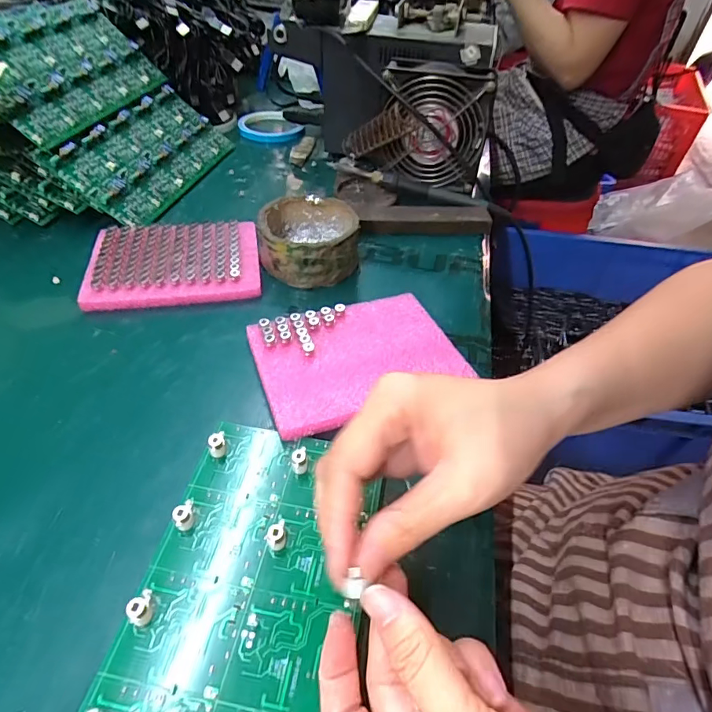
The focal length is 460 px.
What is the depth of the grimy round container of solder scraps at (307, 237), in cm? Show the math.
Edge pixels: (257, 243), (358, 243)
Real size ~ 9.2 cm
Apparent size = 358 - 257 = 101 px
Distance from the camera = focal length * real size / apparent size = 460 * 9.2 / 101 = 41.9 cm
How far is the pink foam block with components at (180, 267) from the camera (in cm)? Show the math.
Edge pixels: (84, 275), (260, 265)
Real size ~ 15.6 cm
Apparent size = sqrt((260 - 84)**2 + (275 - 265)**2) = 176 px
Distance from the camera = focal length * real size / apparent size = 460 * 15.6 / 176 = 40.8 cm
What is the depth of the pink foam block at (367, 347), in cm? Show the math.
Edge pixels: (271, 415), (461, 354)
Real size ~ 14.9 cm
Apparent size = sqrt((461 - 271)**2 + (415 - 354)**2) = 200 px
Distance from the camera = focal length * real size / apparent size = 460 * 14.9 / 200 = 34.3 cm
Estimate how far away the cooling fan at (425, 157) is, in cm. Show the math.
Edge pixels: (439, 62), (439, 186)
Real size ~ 13.7 cm
Apparent size = 186 - 62 = 124 px
Distance from the camera = focal length * real size / apparent size = 460 * 13.7 / 124 = 50.8 cm
